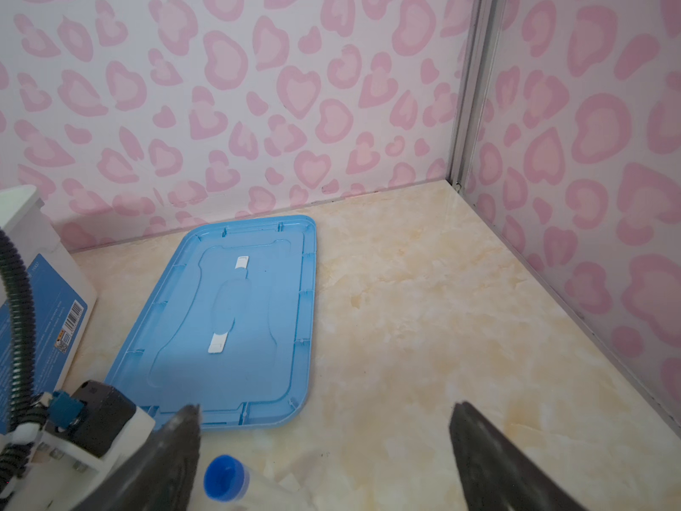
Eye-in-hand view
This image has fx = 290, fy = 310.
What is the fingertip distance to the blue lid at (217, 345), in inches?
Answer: approx. 12.0 inches
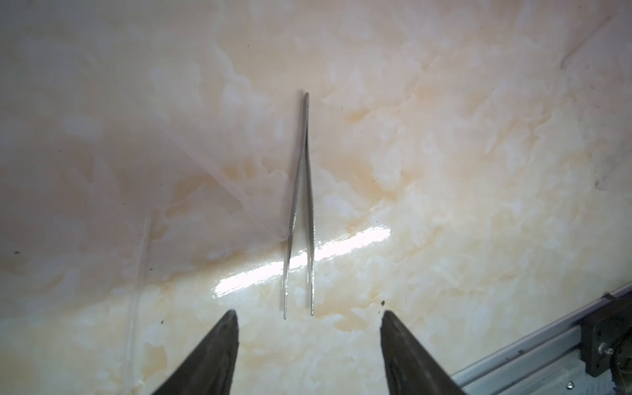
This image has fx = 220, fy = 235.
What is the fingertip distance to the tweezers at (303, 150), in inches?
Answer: approx. 3.8 inches
